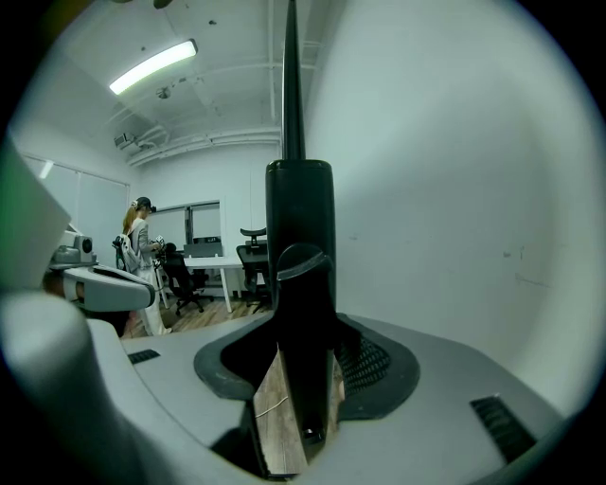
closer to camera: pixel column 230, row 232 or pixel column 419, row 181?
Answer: pixel column 419, row 181
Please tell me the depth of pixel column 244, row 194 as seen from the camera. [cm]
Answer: about 240 cm
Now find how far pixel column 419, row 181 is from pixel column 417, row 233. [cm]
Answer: about 17 cm
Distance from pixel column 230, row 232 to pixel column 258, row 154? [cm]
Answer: about 154 cm
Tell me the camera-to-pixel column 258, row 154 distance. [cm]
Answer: about 237 cm
